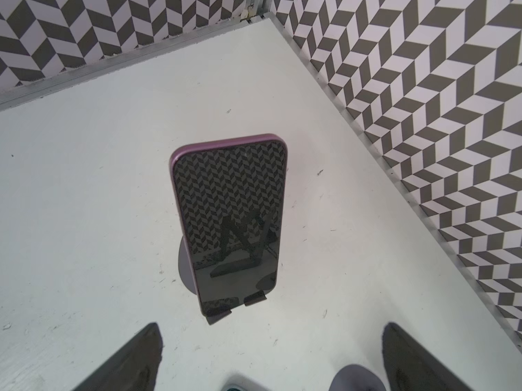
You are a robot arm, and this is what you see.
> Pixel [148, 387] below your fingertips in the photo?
yes
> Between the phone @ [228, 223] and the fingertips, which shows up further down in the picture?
the fingertips
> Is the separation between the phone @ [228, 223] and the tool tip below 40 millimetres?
no
